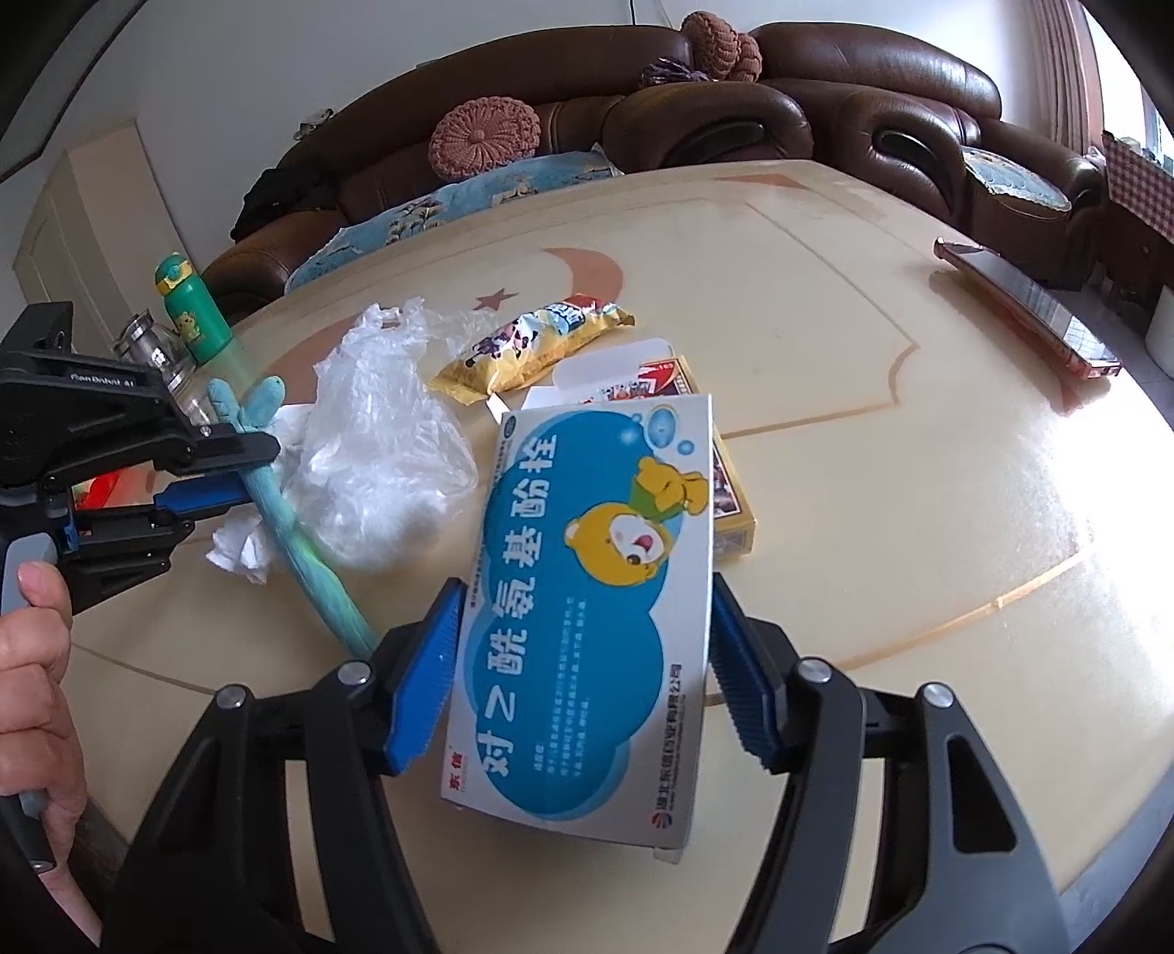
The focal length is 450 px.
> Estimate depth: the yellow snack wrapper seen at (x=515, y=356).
20.6 cm
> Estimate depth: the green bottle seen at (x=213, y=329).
52.3 cm
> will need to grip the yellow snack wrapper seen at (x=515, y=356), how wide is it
3.0 cm
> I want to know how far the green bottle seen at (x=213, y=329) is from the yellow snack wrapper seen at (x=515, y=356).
68.6 cm
